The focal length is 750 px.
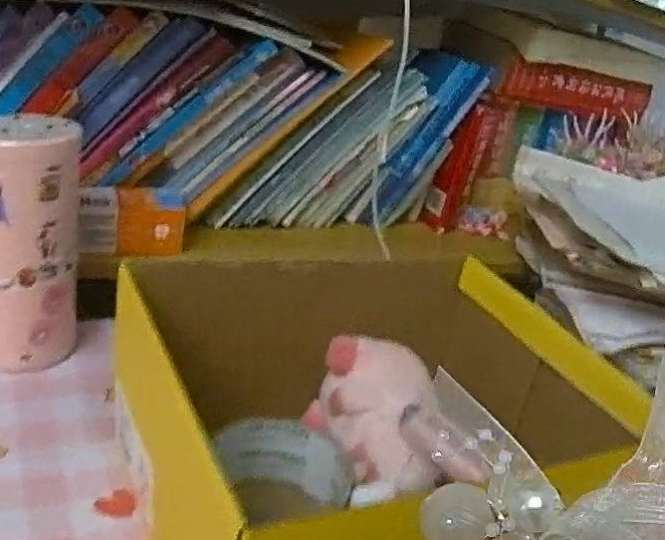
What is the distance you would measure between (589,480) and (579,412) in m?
0.11

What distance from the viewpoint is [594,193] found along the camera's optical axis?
0.75 m

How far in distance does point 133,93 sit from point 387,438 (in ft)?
1.26

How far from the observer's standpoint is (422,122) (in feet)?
2.43

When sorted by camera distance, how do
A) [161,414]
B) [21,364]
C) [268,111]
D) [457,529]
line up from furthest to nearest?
[268,111], [21,364], [161,414], [457,529]

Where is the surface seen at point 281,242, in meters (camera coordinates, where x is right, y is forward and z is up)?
(-0.047, 0.699, 0.026)

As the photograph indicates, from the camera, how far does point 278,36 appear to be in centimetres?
64.5

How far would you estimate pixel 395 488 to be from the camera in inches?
15.76

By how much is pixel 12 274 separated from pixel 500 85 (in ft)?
1.70

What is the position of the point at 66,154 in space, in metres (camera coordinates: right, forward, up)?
(-0.178, 0.476, 0.080)

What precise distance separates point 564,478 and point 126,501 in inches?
9.80

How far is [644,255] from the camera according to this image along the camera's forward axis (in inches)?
22.73

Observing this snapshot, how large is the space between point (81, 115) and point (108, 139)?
3.3 centimetres

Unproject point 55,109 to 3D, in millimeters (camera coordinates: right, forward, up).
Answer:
(-238, 601, 140)

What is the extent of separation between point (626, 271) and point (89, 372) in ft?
1.41

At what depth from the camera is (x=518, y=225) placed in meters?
0.81

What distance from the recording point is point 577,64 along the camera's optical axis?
2.542 feet

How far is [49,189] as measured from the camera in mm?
472

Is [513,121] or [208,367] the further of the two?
[513,121]

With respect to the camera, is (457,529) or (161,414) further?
(161,414)

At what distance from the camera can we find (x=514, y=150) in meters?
0.81

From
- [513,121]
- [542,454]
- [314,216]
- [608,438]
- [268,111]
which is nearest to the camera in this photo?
[608,438]

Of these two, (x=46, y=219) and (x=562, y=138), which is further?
(x=562, y=138)
